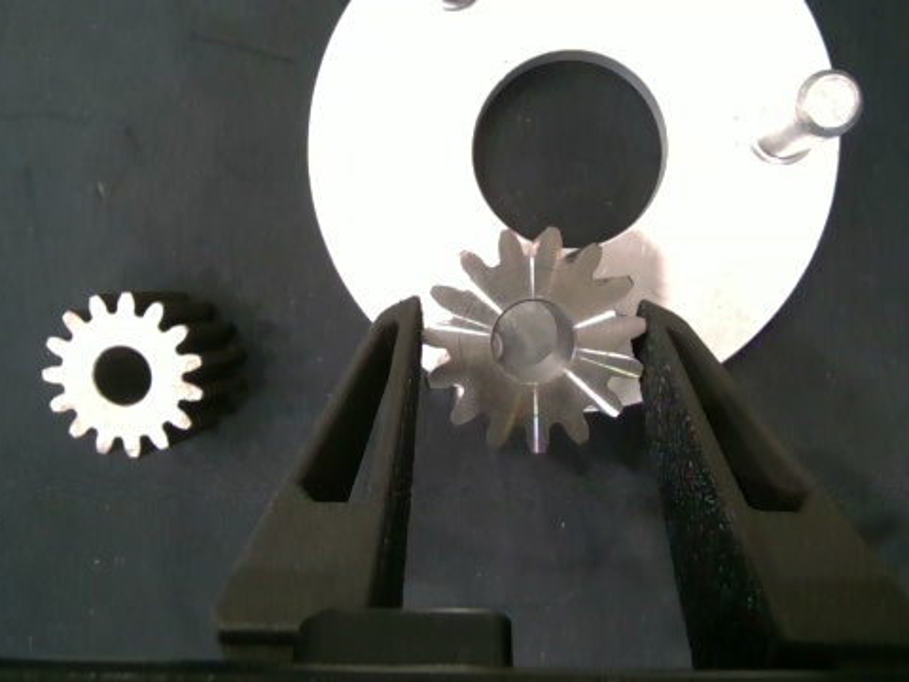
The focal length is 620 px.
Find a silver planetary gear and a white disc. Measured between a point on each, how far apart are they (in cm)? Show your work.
Silver planetary gear: at (536, 338), depth ≈ 11.9 cm
White disc: at (716, 57), depth ≈ 15.4 cm
Offset in the image plane ≈ 8.6 cm
Depth offset = 15.4 - 11.9 = 3.5 cm
Distance = √(offset in the image plane² + depth offset²) = √(8.6² + 3.5²) = 9.3 cm
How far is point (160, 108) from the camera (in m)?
0.17
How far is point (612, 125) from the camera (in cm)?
16.4
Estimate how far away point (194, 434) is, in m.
0.17
